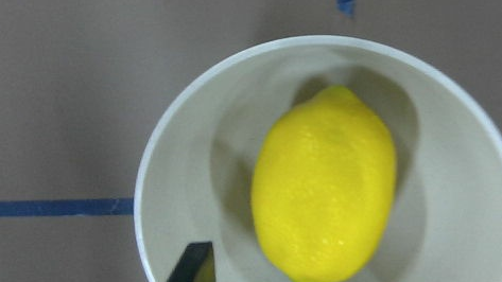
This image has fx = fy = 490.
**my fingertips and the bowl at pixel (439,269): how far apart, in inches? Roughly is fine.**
About 3 in

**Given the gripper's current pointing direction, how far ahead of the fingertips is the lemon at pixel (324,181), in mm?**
About 38 mm

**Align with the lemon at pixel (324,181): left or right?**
Left

